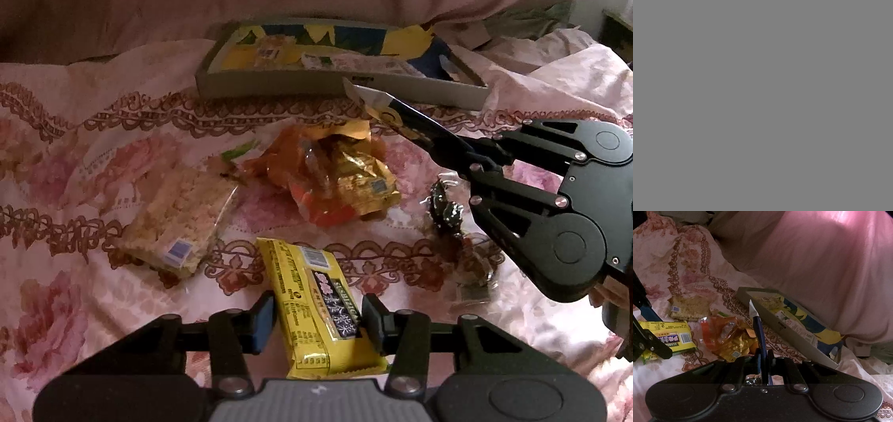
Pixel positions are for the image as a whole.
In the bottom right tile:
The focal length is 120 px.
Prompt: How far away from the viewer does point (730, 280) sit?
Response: Approximately 18.1 in.

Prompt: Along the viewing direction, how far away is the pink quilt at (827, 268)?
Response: Approximately 19.5 in.

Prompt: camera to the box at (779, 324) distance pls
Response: Approximately 11.6 in.

